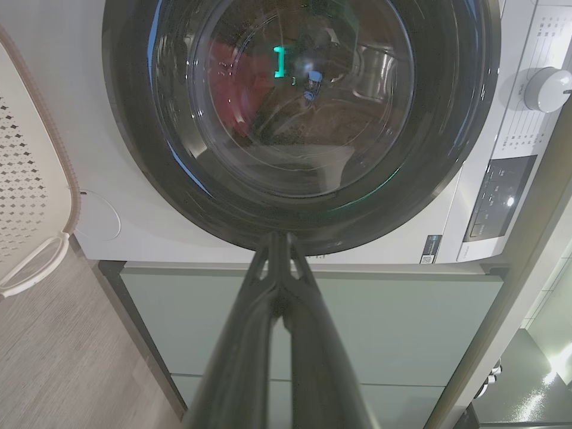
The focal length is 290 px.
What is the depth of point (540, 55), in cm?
35.2
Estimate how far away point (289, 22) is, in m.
0.366
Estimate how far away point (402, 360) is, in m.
0.689
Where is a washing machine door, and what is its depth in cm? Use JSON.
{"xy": [169, 174], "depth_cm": 42.4}
